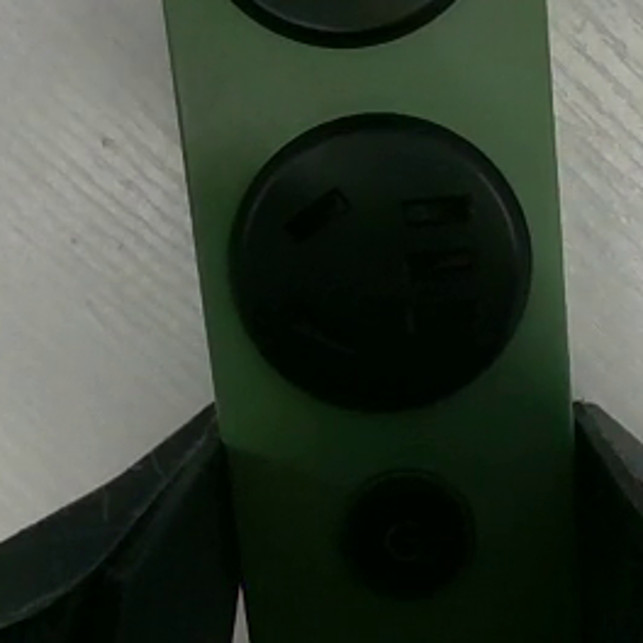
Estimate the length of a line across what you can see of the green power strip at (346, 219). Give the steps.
True size ≈ 4.5 cm
Edges: (196, 229), (556, 206)
Size in the image = √((556 − 196)² + (229 − 206)²) = 361 px
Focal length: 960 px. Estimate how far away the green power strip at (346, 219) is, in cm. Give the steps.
Depth = focal length × true size / size in the image = 960 × 4.5 / 361 = 12.0 cm
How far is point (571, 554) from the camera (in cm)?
12.9
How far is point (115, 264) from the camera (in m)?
0.151
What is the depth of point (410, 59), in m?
0.117
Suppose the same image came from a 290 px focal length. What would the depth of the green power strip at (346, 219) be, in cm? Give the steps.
Depth = focal length × true size / size in the image = 290 × 4.5 / 361 = 3.6 cm
